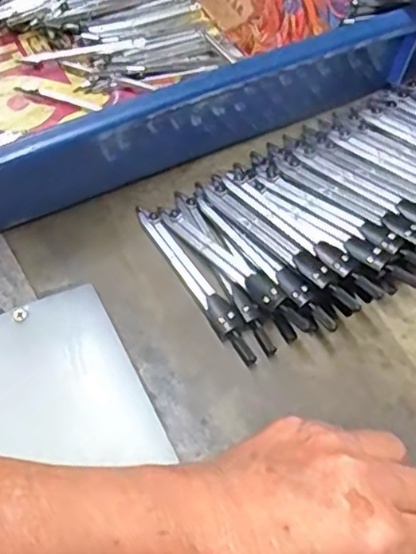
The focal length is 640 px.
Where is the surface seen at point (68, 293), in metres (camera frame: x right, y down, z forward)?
(-0.077, 0.009, 0.346)

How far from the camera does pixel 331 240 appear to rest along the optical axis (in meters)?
0.350

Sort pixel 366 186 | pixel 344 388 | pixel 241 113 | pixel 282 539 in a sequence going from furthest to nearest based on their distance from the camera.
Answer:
pixel 241 113
pixel 366 186
pixel 344 388
pixel 282 539

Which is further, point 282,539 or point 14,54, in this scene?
point 14,54

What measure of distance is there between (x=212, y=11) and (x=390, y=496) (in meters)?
0.355

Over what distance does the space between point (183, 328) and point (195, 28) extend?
24.1 centimetres

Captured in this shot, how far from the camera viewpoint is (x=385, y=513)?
9.54 inches

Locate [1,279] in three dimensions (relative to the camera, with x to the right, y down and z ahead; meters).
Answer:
(-0.119, 0.001, 0.358)

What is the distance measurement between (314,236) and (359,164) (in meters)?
0.065

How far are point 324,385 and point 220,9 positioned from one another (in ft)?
0.927

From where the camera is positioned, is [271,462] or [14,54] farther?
[14,54]

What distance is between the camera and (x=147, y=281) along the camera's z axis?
35.9 centimetres

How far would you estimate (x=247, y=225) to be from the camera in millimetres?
361

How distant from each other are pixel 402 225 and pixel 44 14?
29.0cm

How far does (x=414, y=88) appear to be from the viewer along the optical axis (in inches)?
16.83

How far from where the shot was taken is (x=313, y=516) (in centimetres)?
24.5

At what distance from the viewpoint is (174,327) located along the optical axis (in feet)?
1.142

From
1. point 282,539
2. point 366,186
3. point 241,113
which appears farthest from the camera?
point 241,113

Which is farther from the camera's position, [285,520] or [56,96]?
[56,96]

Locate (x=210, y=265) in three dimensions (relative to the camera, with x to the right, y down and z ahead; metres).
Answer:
(0.001, -0.008, 0.365)

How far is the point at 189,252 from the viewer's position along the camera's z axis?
1.212ft

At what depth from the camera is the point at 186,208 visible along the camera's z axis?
382 millimetres

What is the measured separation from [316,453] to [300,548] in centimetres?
3.5
